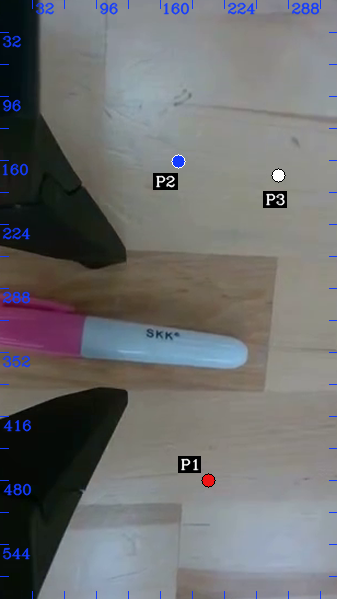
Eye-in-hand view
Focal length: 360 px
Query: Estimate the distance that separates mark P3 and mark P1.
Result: roughly 9.5 centimeters
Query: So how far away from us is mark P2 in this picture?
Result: roughly 9.7 centimeters
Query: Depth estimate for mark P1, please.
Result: roughly 11.3 centimeters
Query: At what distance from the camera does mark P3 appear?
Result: roughly 9.9 centimeters
